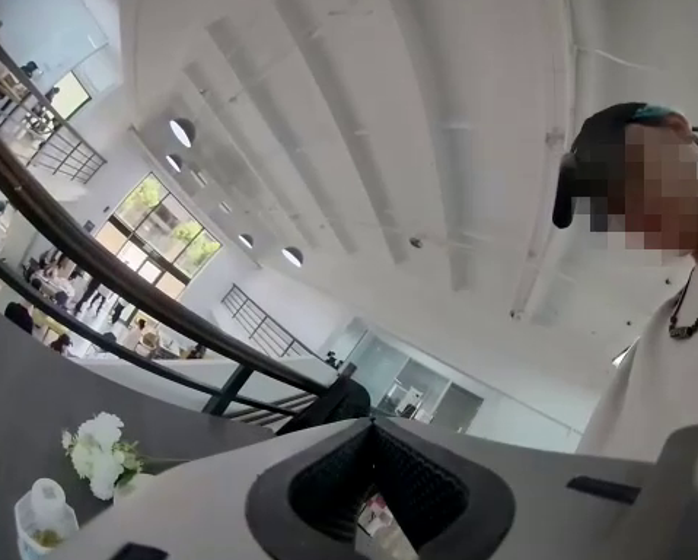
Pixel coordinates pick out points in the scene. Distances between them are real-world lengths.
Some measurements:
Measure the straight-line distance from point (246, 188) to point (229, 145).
1.29 metres
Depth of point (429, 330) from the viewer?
3.64 metres
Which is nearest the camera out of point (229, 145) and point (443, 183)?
Point (443, 183)
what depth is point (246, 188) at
5.53 metres
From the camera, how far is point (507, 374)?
2.59 metres
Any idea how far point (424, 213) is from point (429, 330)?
1.98 metres
